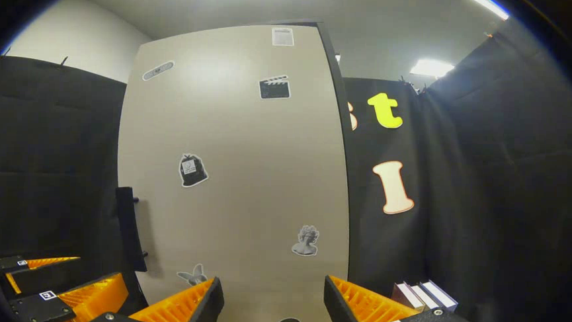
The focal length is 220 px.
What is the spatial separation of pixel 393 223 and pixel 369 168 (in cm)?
37.6

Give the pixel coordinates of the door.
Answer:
(238, 195)

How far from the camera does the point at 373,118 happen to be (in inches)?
48.95

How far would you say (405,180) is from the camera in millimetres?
1069

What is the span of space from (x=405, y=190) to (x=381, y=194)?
143 mm

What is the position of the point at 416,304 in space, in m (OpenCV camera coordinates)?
(0.313, 0.354, 0.306)

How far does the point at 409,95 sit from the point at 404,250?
116.6 cm

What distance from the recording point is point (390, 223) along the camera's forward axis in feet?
3.286

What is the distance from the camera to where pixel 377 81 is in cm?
134.1

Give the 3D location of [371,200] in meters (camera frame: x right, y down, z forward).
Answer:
(0.473, 0.231, 1.081)

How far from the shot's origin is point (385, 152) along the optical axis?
45.78 inches

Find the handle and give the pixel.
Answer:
(131,228)

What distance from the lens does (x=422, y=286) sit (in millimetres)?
384

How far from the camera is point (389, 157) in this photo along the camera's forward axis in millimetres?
1146

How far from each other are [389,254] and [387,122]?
2.890 ft

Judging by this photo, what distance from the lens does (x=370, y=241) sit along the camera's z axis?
39.25 inches
